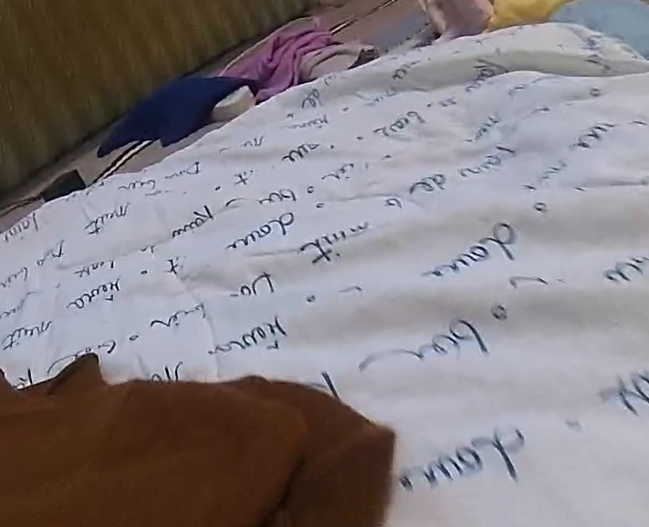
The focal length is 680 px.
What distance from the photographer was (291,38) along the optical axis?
3.687 feet

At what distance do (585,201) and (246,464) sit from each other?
205 millimetres

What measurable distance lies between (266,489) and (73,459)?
108 millimetres

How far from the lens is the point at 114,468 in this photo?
238mm

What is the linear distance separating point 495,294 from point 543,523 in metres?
0.117

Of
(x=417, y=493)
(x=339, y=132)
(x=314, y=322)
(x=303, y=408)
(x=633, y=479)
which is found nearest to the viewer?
(x=633, y=479)

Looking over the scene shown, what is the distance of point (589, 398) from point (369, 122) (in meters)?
0.390

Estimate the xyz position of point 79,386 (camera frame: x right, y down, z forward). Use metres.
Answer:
(-0.134, 0.065, 0.353)

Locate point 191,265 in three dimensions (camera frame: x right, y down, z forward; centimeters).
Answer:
(-8.7, 0.1, 44.2)

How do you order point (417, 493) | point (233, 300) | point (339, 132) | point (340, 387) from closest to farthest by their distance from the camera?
point (417, 493) < point (340, 387) < point (233, 300) < point (339, 132)

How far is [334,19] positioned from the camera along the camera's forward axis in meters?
1.645

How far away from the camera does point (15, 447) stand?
29.8 centimetres

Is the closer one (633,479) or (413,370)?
(633,479)

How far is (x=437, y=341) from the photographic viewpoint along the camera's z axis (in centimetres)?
28.5

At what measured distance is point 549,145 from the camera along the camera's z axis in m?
0.392

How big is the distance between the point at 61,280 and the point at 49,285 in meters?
0.011

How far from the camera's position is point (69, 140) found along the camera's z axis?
1.365 m

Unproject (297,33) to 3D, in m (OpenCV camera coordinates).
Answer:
(-0.036, -0.400, 1.133)

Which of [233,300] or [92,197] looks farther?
[92,197]

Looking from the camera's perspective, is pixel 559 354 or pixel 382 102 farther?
pixel 382 102

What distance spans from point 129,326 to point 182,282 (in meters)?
0.047

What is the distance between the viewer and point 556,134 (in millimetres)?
396

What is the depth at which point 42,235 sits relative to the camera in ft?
1.985
